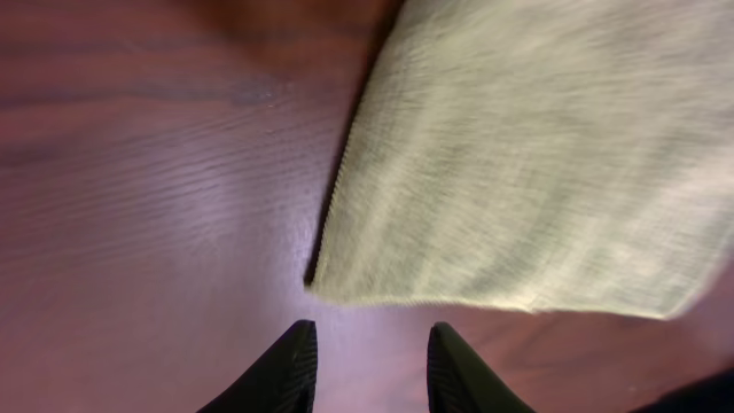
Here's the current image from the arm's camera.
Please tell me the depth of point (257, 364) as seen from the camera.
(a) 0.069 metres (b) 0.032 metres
(a) 0.069 metres
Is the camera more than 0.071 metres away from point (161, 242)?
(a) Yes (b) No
(a) Yes
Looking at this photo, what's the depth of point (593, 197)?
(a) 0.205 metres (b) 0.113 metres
(a) 0.205 metres
